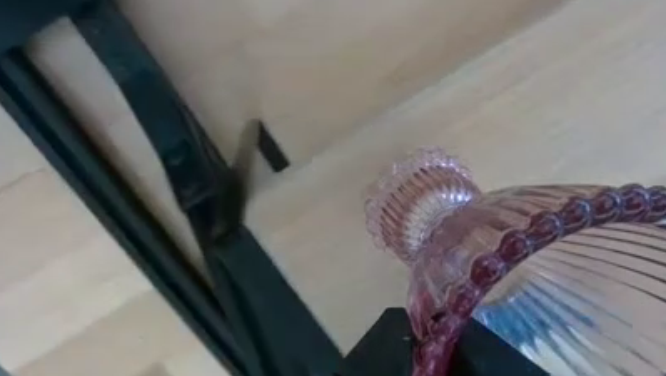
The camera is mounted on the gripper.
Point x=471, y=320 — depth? From the lens, point x=471, y=320 is about 9.2 cm away.
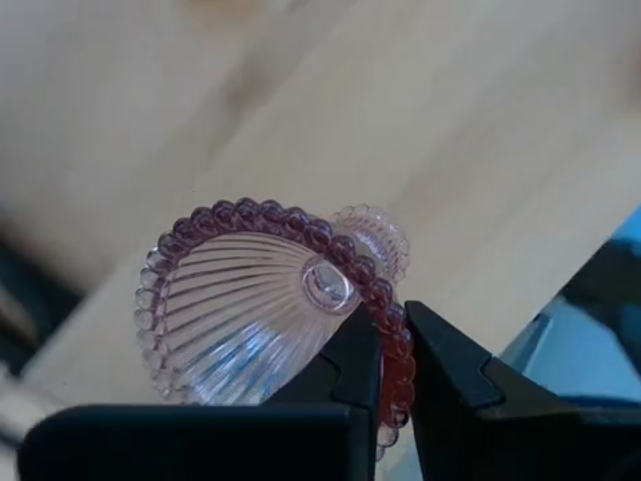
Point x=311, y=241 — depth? From the lens, point x=311, y=241 is about 9.3 cm away.
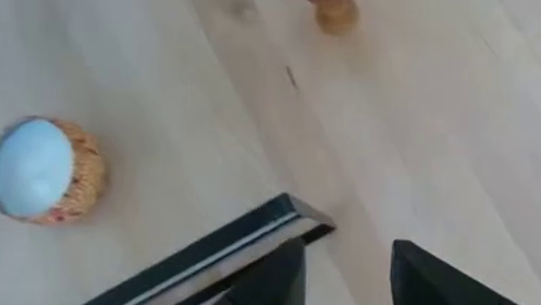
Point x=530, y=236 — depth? From the lens, point x=530, y=236 is about 35.0 cm away.
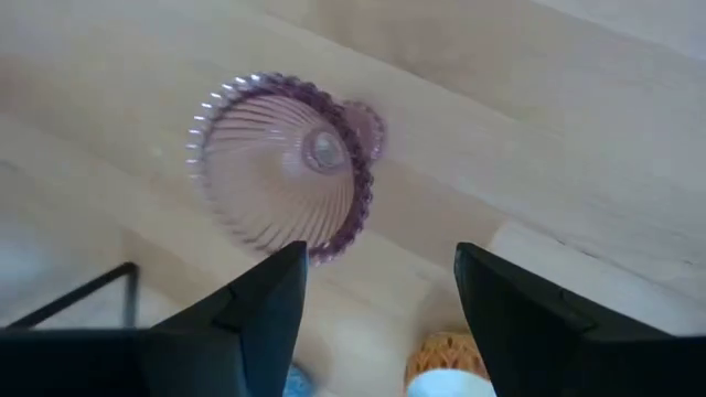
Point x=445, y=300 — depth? From the lens, point x=445, y=300 is about 21.9 cm away.
